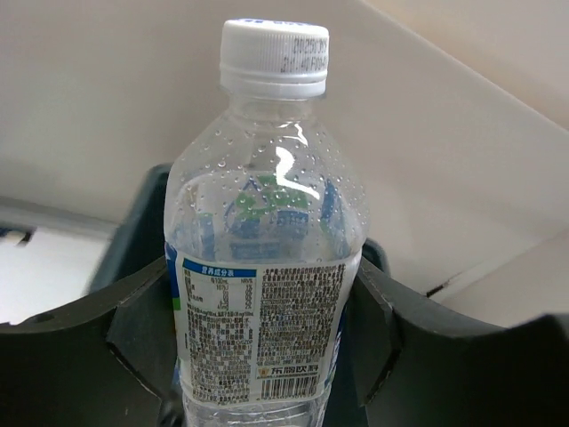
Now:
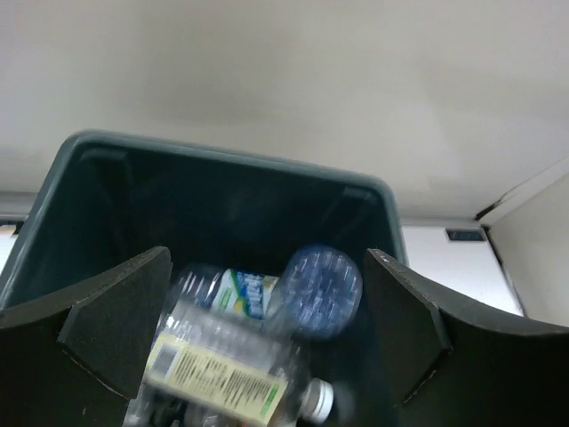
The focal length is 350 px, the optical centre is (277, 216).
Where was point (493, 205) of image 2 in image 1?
[442, 286]
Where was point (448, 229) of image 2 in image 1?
hidden
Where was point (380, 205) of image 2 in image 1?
[375, 259]
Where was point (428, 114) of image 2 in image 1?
[403, 201]
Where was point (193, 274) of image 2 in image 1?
hidden
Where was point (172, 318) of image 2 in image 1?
hidden
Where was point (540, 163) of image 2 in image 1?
[479, 256]
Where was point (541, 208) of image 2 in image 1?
[477, 294]
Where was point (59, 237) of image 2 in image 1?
[136, 241]
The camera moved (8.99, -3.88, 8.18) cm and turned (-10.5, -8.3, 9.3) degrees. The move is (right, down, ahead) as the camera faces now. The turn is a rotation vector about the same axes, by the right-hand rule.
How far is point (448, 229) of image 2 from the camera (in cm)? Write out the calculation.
Same point in image 1: hidden, so can't triangulate
Depth by eye ≈ 84.0 cm
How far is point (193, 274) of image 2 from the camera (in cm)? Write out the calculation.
Same point in image 1: hidden, so can't triangulate
Depth by eye ≈ 45.9 cm
